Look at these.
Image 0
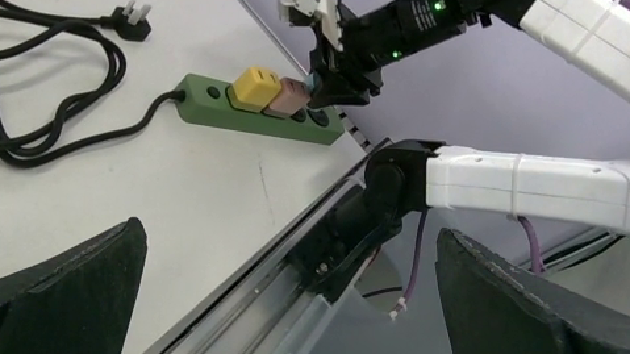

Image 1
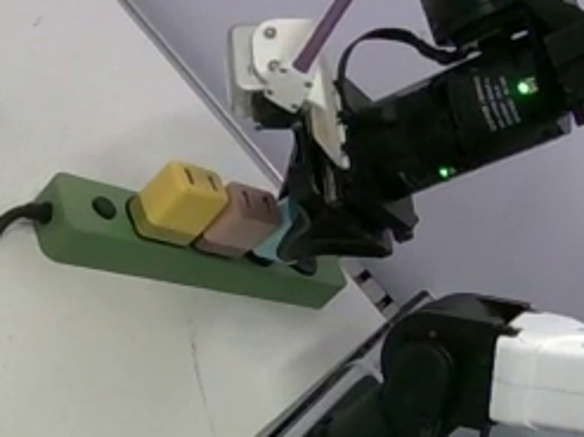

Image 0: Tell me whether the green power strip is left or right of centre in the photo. left
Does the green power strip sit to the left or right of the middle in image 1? left
